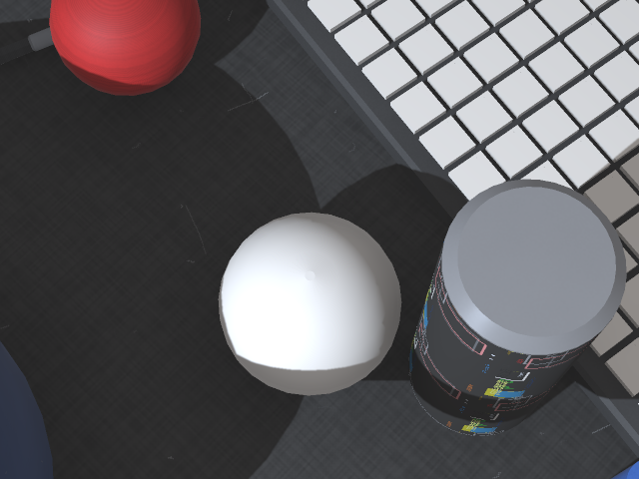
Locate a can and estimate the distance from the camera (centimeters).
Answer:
[513,303], 34.0 centimeters

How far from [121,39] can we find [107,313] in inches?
4.20

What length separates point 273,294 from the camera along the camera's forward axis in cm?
41.3

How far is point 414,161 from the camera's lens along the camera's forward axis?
484 mm

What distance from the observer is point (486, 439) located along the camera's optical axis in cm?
46.1

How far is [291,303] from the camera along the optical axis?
16.19 inches

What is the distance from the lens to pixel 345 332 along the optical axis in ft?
1.359

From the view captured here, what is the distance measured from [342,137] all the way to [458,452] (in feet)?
0.451

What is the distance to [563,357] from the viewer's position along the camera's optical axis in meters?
0.348

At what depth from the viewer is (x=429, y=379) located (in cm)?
42.3

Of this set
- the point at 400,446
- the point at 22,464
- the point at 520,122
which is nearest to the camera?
the point at 22,464

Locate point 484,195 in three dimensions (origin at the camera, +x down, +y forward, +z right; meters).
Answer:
(-0.013, 0.353, 0.048)

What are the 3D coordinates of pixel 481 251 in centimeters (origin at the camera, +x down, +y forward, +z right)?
(0.4, 34.5, 4.6)

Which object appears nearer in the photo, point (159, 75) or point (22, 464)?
point (22, 464)

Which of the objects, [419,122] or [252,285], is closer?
[252,285]

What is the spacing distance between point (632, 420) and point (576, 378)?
0.087 feet

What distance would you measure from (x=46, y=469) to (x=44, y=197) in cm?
11.4

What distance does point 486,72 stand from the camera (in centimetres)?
49.4
